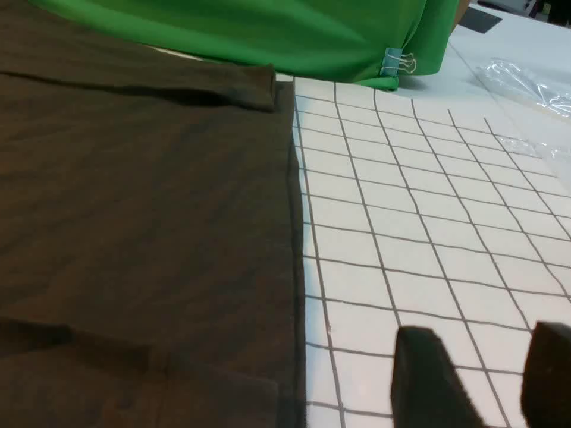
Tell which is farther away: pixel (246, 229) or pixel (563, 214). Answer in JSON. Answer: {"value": "pixel (563, 214)"}
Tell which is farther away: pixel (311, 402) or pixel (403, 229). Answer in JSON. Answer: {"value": "pixel (403, 229)"}
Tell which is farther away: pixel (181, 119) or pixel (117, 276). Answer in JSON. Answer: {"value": "pixel (181, 119)"}
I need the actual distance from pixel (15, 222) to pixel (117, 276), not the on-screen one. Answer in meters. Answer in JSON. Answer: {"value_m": 0.08}
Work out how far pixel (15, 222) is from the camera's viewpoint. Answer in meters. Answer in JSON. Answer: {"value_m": 0.34}
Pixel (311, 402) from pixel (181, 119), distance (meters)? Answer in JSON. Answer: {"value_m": 0.29}
